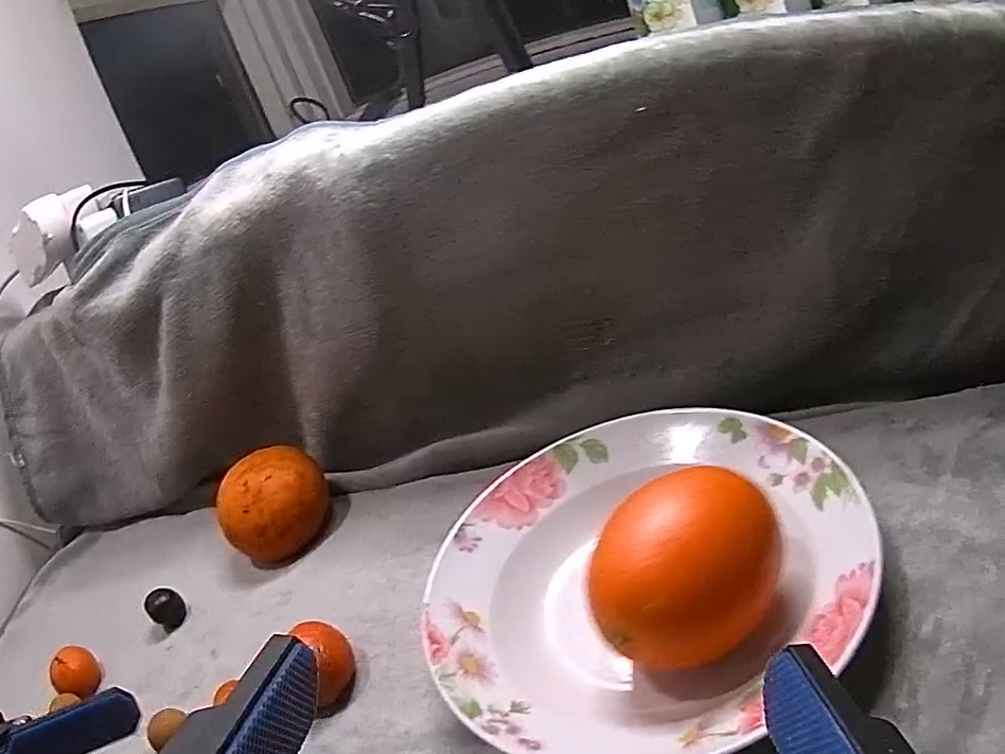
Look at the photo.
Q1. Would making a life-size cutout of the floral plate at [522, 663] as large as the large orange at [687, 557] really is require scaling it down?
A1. yes

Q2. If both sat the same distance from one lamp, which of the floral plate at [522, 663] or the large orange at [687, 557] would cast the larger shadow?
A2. the floral plate

